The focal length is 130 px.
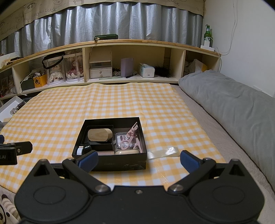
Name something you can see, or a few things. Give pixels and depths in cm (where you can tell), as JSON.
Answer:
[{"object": "clear wrapper", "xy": [163, 152]}, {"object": "grey pillow", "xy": [231, 103], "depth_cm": 49.8}]

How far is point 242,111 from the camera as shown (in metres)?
0.44

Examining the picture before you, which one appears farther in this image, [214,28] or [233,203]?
[214,28]

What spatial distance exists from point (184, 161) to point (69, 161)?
3.87 inches

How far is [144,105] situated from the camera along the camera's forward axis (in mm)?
642

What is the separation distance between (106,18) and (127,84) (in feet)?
2.13

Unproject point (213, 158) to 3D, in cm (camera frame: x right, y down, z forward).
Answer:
(24.9, 13.1, 37.1)

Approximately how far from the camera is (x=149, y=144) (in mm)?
430

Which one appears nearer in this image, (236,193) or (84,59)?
(236,193)

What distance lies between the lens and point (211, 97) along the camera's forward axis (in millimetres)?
594

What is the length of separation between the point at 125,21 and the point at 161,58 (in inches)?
18.28

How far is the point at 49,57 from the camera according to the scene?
706 millimetres

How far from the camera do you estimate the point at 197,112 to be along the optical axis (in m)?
0.63

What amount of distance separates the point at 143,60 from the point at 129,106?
590 millimetres

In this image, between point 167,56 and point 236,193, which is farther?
point 167,56

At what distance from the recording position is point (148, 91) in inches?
30.15

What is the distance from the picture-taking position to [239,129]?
0.42m

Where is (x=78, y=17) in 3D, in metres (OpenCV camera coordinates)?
(-0.524, -0.865, 0.737)
